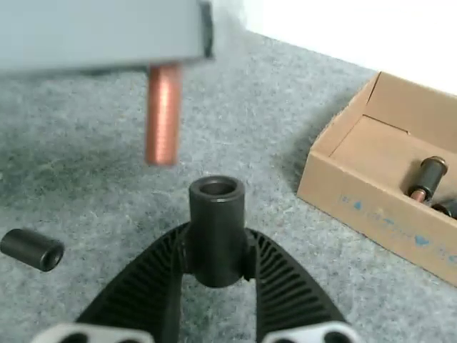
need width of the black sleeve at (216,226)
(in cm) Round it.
approx. 2 cm

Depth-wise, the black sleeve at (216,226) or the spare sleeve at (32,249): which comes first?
the black sleeve

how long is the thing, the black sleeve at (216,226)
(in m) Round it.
approx. 0.04 m

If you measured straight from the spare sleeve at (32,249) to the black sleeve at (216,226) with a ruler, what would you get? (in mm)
approx. 156 mm

